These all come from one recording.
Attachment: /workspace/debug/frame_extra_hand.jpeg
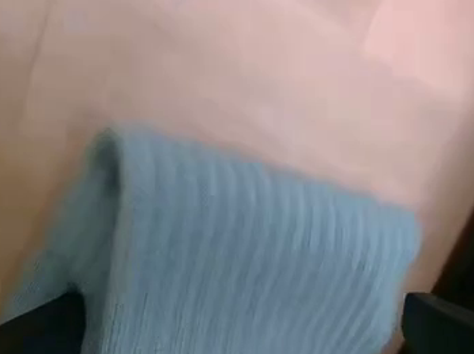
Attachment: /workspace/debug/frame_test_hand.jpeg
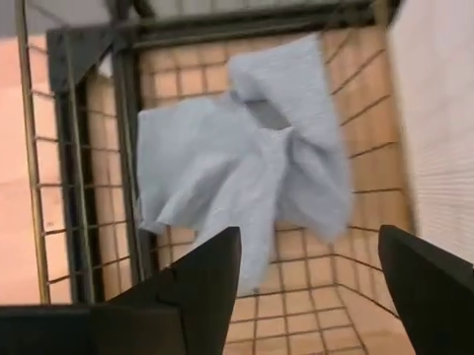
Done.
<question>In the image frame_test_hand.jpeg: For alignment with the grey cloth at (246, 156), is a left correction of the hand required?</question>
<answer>yes</answer>
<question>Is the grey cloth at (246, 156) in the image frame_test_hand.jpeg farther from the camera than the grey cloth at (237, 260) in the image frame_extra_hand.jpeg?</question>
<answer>yes</answer>
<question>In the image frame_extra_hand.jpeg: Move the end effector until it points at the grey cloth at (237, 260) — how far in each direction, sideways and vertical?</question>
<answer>left: 0.000 m / up: 0.009 m</answer>
